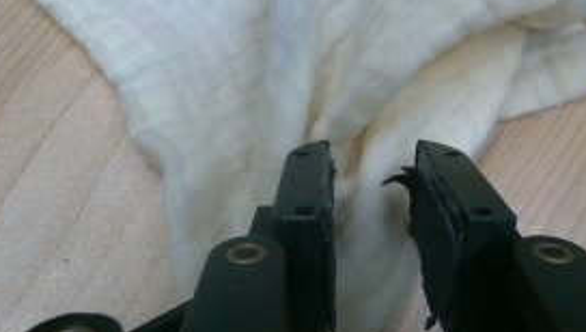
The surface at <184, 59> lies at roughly 127 millimeters from the camera.
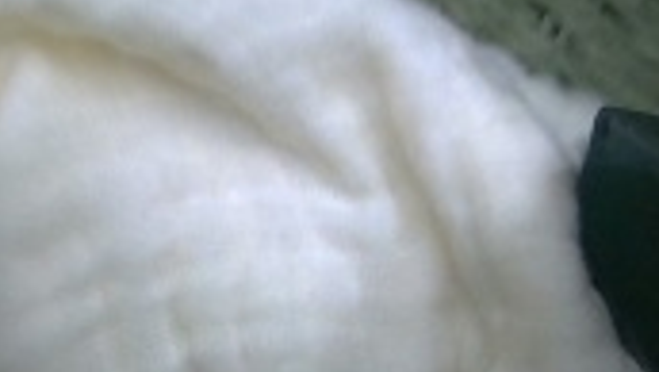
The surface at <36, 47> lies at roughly 99 millimeters from the camera.
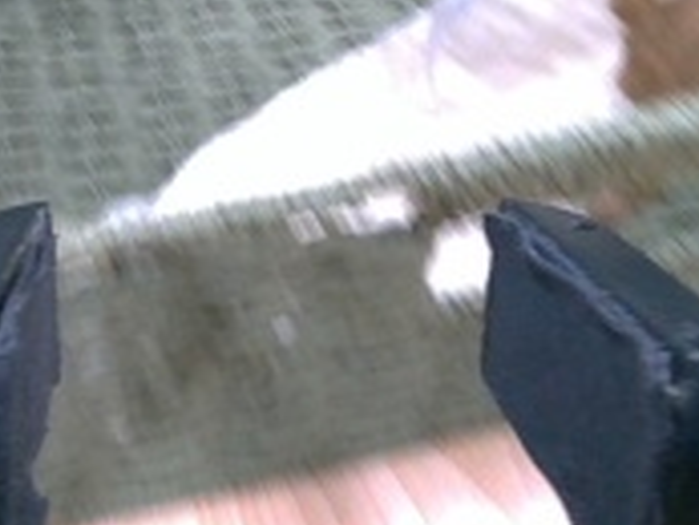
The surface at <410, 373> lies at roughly 208 millimeters from the camera.
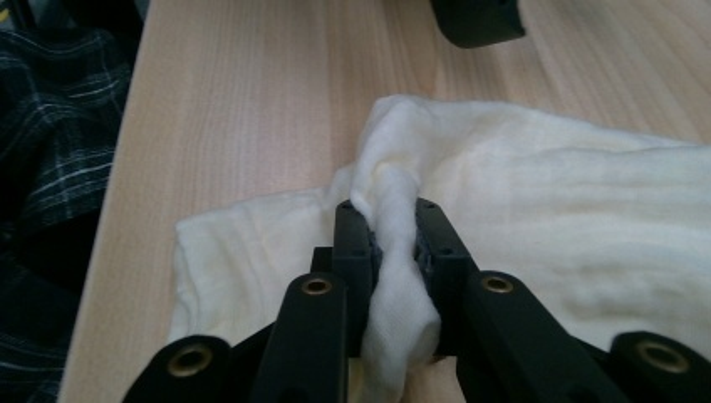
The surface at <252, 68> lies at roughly 148 millimeters from the camera.
